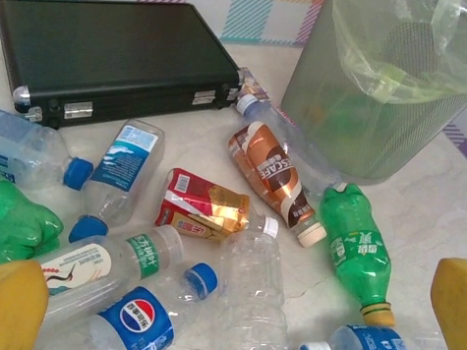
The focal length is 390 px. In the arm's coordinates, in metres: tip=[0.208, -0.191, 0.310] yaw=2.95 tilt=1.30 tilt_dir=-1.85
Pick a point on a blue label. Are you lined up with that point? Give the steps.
Blue label: at (139, 317)
Spot straight below the gripper: below the image
Error right in the image ≈ -0.001 m
Error up in the image ≈ 0.081 m
Image right, in the arm's axes = (cos(yaw), sin(yaw)) = (cos(2.95), sin(2.95)) = (-0.982, 0.190)
Image up, in the arm's axes = (-sin(yaw), cos(yaw)) = (-0.190, -0.982)
Move = error right · image right + error up · image up = -0.001 · (-0.982, 0.190) + 0.081 · (-0.190, -0.982) = (-0.014, -0.080) m
Goal = tip + move = (0.208, -0.191) + (-0.014, -0.080) = (0.194, -0.271) m
Length of the move = √((-0.014)² + (-0.080)²) = 0.081 m
Lined up (within 0.02 m)? 0.081 ≥ 0.02, so no
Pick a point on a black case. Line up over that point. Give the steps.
Black case: at (88, 61)
Spot straight below the gripper: below the image
Error right in the image ≈ -0.119 m
Error up in the image ≈ 0.371 m
Image right, in the arm's axes = (cos(yaw), sin(yaw)) = (cos(2.95), sin(2.95)) = (-0.982, 0.190)
Image up, in the arm's axes = (-sin(yaw), cos(yaw)) = (-0.190, -0.982)
Move = error right · image right + error up · image up = -0.119 · (-0.982, 0.190) + 0.371 · (-0.190, -0.982) = (0.046, -0.387) m
Goal = tip + move = (0.208, -0.191) + (0.046, -0.387) = (0.254, -0.578) m
Length of the move = √(0.046² + (-0.387)²) = 0.390 m
Lined up before the move (within 0.02 m)? 0.390 ≥ 0.02, so no
